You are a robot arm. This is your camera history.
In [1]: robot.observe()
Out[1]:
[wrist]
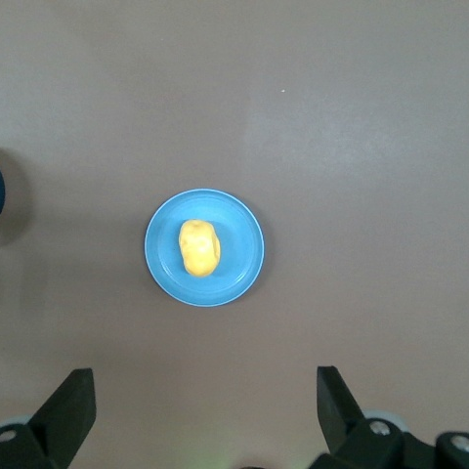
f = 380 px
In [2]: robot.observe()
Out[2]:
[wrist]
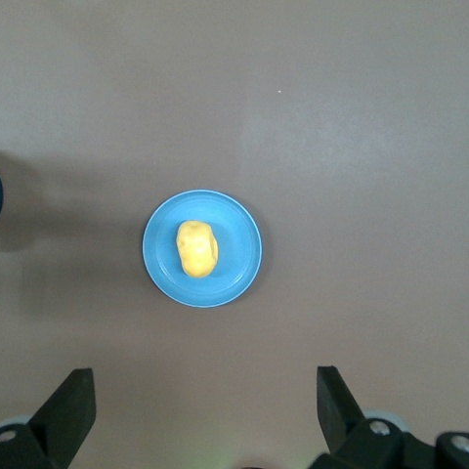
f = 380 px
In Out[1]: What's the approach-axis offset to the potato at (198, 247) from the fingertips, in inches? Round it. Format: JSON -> {"estimate_in": 17}
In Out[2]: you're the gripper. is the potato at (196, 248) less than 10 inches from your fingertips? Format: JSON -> {"estimate": false}
